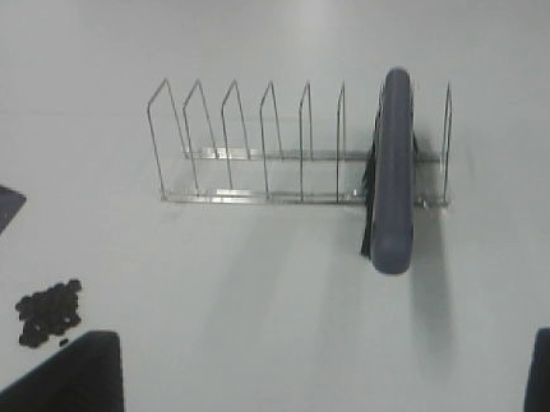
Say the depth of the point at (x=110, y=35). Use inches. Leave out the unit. 42.2
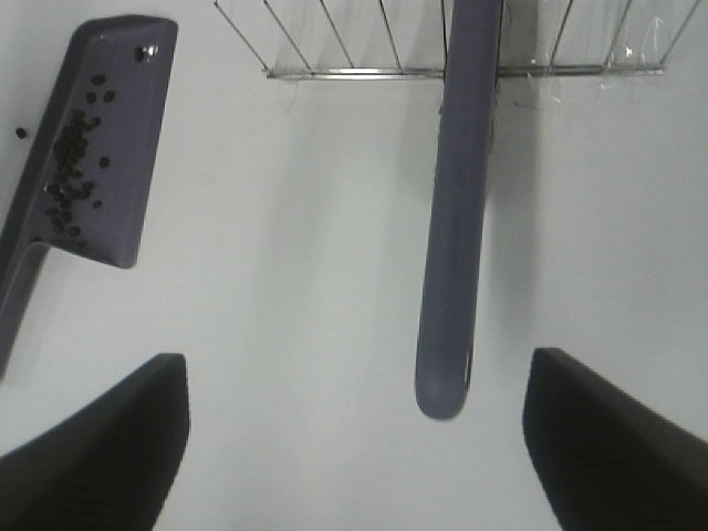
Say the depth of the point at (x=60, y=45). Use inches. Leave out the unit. 20.5
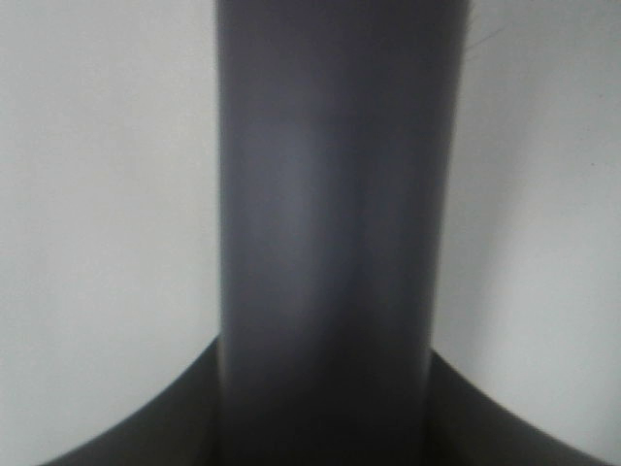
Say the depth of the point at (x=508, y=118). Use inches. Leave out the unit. 7.4
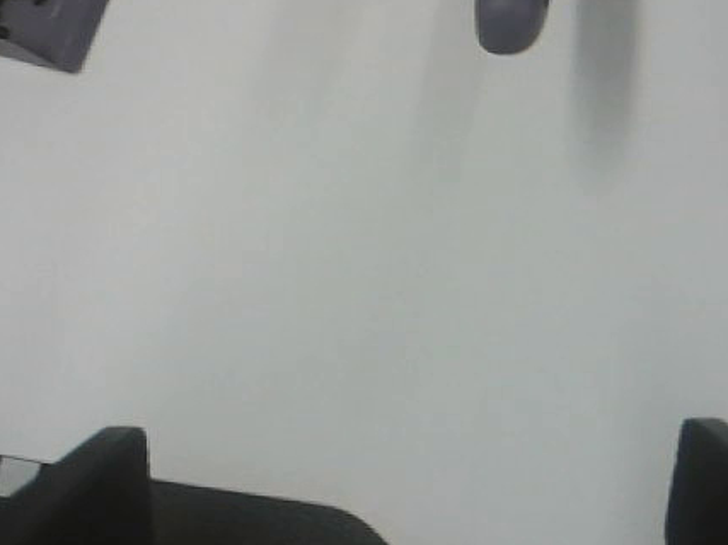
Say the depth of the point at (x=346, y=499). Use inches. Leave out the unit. 15.8
